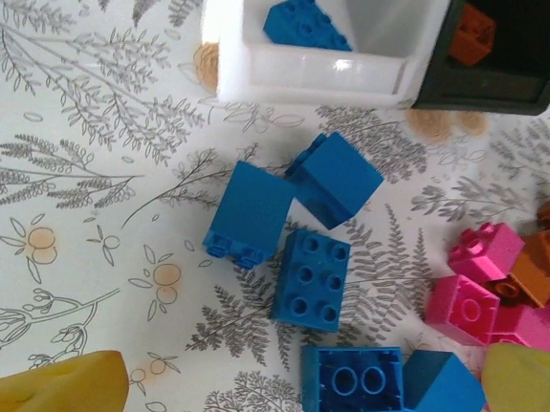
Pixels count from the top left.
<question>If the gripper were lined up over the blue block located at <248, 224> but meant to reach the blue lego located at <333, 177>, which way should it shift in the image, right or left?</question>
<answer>Right.</answer>
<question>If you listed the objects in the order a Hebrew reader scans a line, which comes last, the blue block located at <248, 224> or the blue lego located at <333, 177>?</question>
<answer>The blue block.</answer>
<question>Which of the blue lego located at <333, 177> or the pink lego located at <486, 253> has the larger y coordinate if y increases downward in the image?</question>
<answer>The pink lego.</answer>
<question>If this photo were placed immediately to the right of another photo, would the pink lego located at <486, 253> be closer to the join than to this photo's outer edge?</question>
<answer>No.</answer>
